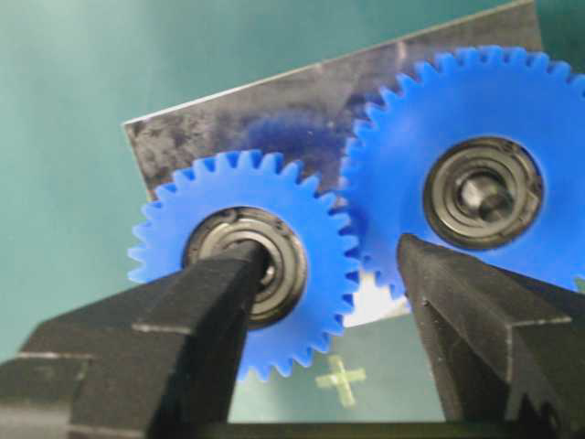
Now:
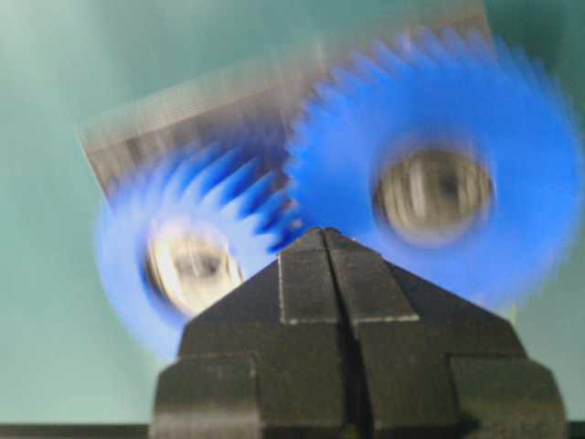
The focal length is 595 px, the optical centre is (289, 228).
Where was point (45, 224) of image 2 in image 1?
[71, 232]
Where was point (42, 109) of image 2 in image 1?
[81, 119]
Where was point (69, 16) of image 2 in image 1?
[118, 32]
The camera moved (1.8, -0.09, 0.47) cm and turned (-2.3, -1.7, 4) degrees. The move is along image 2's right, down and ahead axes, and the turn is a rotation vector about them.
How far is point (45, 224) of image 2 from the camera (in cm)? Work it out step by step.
Match in image 1: (71, 232)
Lens distortion: small
With the camera's turn undone = (71, 232) rotated by (2.3, 1.7, -4) degrees = (91, 223)
Parallax in x = 91 − 45 = 46 px
Pixels from centre = 91 − 289 = -198 px
Depth = (focal length × move right − pixels from centre × move ahead) ÷ parallax = (595 × 1.8 − (-198) × 0.47) ÷ 46 = (1071 − (-93.06)) ÷ 46 = 1164.06 ÷ 46 = 25.3 cm
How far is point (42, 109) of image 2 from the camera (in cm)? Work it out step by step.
Match in image 1: (81, 119)
Lens distortion: small
With the camera's turn undone = (81, 119) rotated by (2.3, 1.7, -4) degrees = (91, 110)
Parallax in x = 91 − 42 = 49 px
Pixels from centre = 91 − 289 = -198 px
Depth = (focal length × move right − pixels from centre × move ahead) ÷ parallax = (595 × 1.8 − (-198) × 0.47) ÷ 49 = (1071 − (-93.06)) ÷ 49 = 1164.06 ÷ 49 = 23.8 cm
